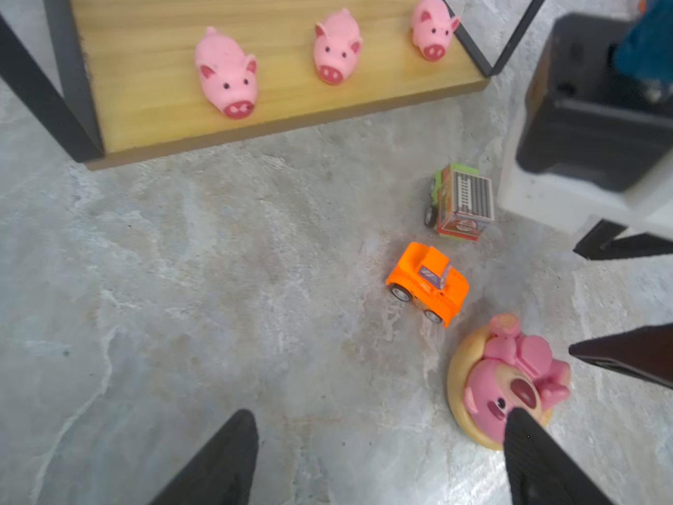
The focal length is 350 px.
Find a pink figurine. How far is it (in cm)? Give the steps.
Position in the image: (229, 68)
Edges: (207, 98), (243, 52)
Apparent size = √((243 − 207)² + (98 − 52)²) = 58 px
True size ≈ 3.3 cm
Depth = focal length × true size / apparent size = 350 × 3.3 / 58 = 19.9 cm
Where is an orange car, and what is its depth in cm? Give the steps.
Position in the image: (425, 279)
Edges: (398, 261), (462, 303)
Apparent size = √((462 − 398)² + (303 − 261)²) = 77 px
True size ≈ 4.1 cm
Depth = focal length × true size / apparent size = 350 × 4.1 / 77 = 18.6 cm
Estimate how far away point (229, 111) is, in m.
0.205
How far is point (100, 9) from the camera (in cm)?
22.4
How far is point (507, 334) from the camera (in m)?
0.181
